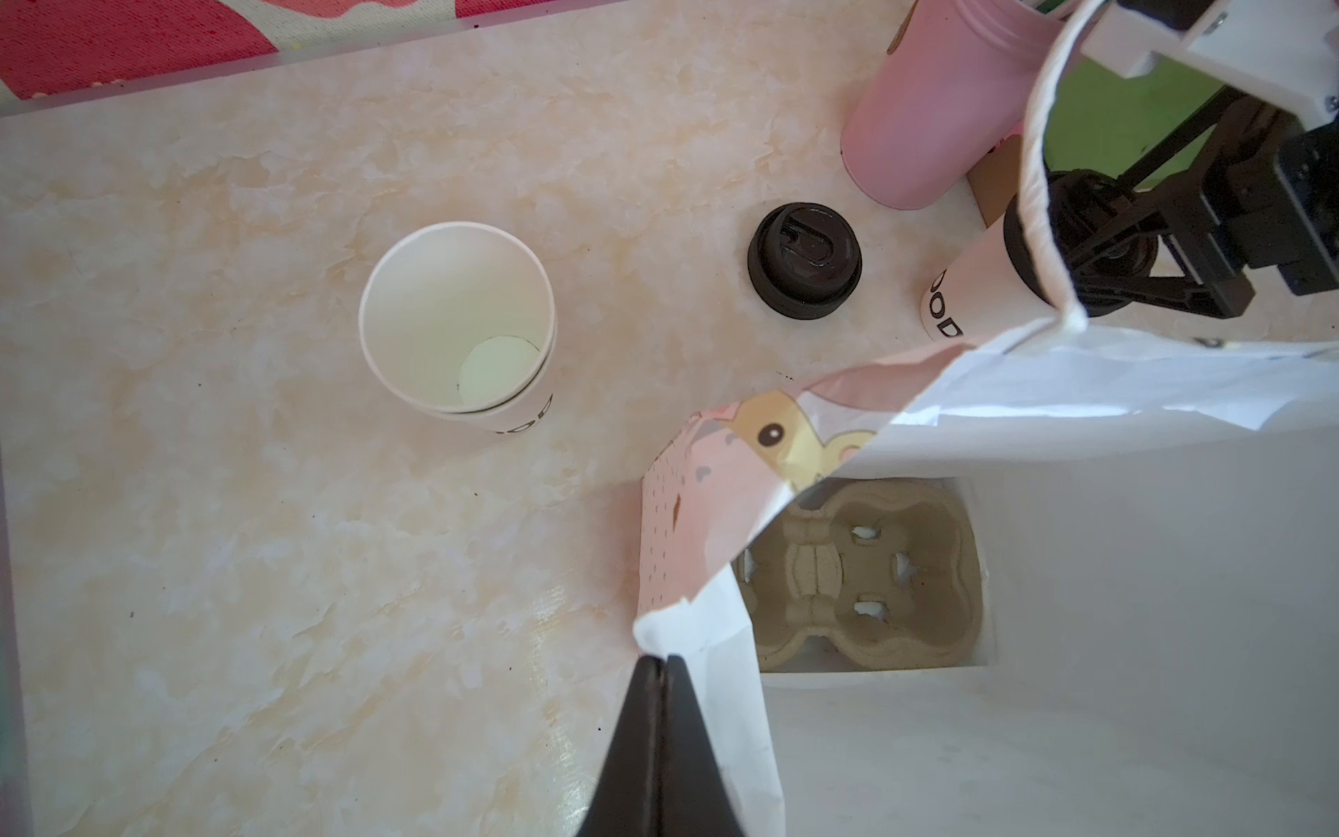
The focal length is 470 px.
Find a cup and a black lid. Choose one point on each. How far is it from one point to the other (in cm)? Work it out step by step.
Cup: pixel (457, 323), depth ≈ 28.8 cm
Black lid: pixel (806, 248), depth ≈ 36.0 cm
Difference in the image plane ≈ 24.6 cm
Depth difference = 36.0 - 28.8 = 7.2 cm
Total distance = sqrt(difference in the image plane^2 + depth difference^2) = sqrt(24.6^2 + 7.2^2) = 25.6 cm
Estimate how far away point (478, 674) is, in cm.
29.9
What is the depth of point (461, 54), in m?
0.397
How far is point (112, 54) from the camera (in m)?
0.344
